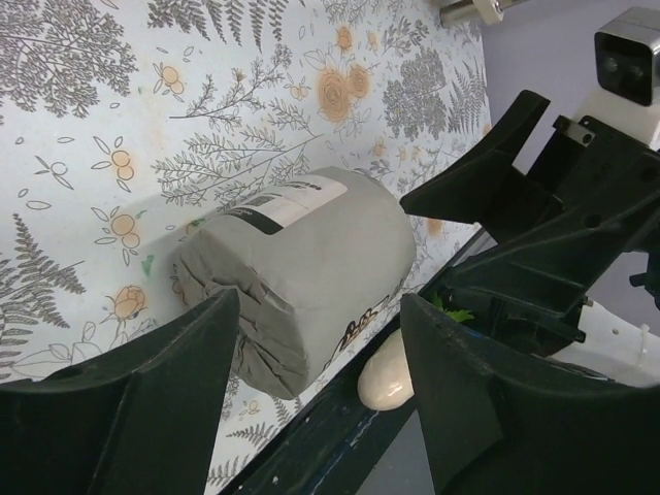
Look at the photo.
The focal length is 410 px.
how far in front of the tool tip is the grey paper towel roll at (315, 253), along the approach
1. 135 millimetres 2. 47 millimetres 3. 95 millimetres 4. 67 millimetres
2
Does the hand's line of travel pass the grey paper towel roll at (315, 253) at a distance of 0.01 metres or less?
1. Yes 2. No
2
